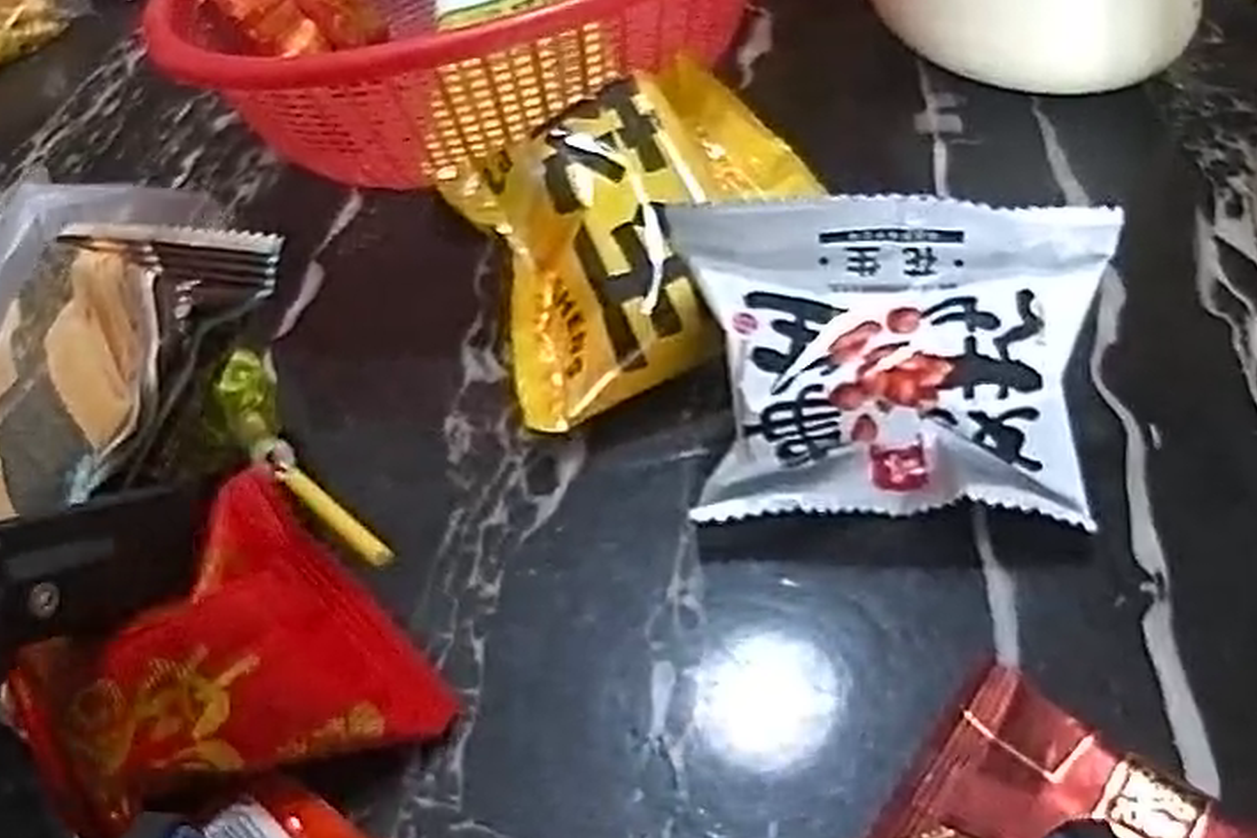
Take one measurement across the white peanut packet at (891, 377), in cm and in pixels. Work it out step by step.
Real size ~ 5.5 cm
Edges: (888, 516), (896, 195)
Apparent size = sqrt((896 - 888)**2 + (516 - 195)**2) = 321 px
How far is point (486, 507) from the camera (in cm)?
20.3
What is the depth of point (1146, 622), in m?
0.166
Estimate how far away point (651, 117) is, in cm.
20.9
